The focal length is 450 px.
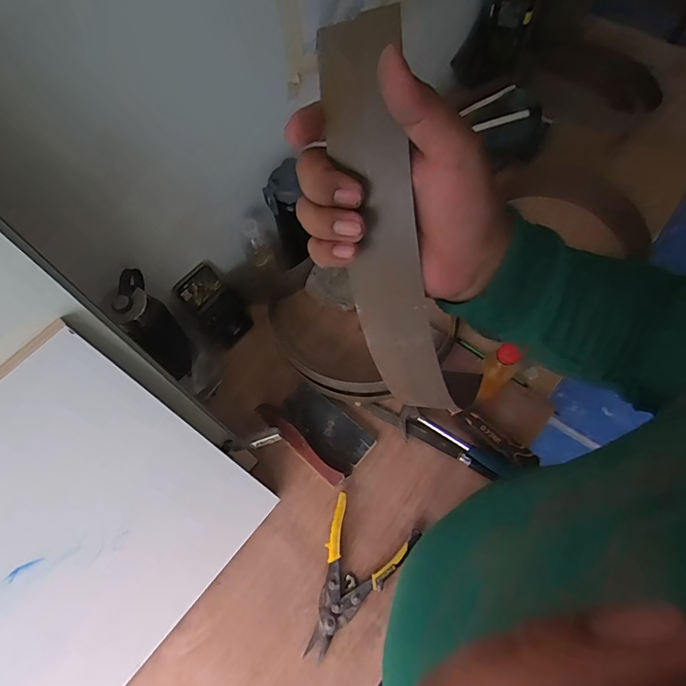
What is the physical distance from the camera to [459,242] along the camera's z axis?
25.3cm

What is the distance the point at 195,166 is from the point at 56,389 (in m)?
0.423

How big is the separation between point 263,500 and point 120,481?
22.5 centimetres

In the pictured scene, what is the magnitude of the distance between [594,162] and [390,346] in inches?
43.08

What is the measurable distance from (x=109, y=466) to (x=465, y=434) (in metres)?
0.567

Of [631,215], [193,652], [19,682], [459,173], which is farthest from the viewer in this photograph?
[631,215]

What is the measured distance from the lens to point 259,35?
62.0cm

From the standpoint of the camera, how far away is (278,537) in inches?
29.39

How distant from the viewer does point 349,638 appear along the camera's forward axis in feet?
2.213

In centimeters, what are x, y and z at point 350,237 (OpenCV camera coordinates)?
(0.4, -6.0, 25.3)

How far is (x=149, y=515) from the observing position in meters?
0.683

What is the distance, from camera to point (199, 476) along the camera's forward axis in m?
0.716

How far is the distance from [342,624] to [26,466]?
504 mm

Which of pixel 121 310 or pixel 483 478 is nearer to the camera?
pixel 121 310

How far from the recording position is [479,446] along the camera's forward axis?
0.758 meters

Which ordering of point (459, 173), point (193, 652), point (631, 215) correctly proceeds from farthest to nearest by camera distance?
1. point (631, 215)
2. point (193, 652)
3. point (459, 173)

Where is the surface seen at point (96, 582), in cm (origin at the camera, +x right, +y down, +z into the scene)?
(-34.7, 33.7, 62.8)

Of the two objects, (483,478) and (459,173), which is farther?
(483,478)

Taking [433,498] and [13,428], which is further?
[433,498]

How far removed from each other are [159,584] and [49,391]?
0.334 meters

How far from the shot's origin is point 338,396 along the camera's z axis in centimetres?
81.4

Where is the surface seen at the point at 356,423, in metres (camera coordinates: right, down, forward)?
(0.024, 0.144, 0.799)

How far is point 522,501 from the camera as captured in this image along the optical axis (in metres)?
0.334
